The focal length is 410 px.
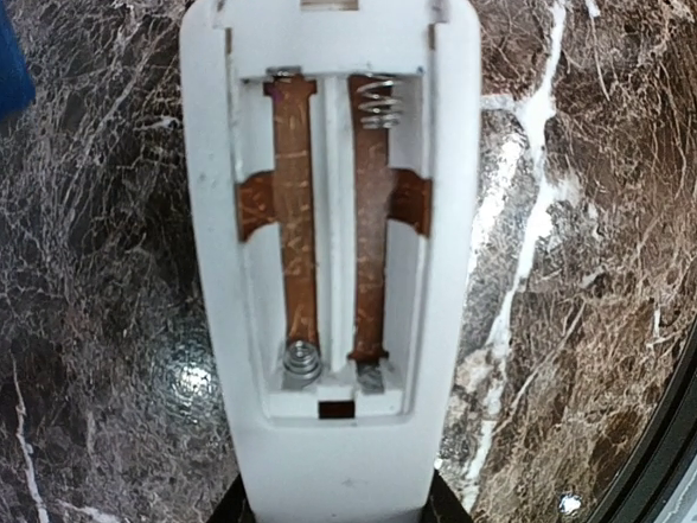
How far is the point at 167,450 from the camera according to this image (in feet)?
0.38

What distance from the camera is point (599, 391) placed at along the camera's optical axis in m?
0.13

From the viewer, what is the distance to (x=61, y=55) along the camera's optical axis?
0.10 metres

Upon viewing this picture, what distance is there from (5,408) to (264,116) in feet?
0.49

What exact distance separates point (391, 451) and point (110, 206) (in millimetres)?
101

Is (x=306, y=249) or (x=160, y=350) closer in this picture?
(x=306, y=249)

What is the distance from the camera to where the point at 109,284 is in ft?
0.36

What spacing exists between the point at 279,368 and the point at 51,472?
5.03 inches

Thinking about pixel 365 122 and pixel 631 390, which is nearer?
pixel 365 122

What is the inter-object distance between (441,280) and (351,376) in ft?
0.08

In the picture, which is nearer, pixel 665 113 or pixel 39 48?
pixel 39 48

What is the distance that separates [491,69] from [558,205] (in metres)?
0.05

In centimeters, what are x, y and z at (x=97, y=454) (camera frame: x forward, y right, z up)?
(11.3, -8.8, -6.9)

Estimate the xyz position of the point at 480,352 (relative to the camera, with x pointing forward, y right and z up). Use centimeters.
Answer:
(12.1, 4.2, -2.8)

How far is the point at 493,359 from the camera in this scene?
0.400ft

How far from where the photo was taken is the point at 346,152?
0.06 m

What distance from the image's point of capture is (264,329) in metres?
0.07

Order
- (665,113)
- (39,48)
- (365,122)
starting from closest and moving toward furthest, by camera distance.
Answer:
1. (365,122)
2. (39,48)
3. (665,113)

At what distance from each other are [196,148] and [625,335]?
5.96 inches

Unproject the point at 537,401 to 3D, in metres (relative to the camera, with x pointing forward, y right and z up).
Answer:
(0.126, 0.066, -0.048)

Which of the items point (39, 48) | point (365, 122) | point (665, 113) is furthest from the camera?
point (665, 113)

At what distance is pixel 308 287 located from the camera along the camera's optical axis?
0.225 ft

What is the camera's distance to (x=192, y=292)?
4.39 inches
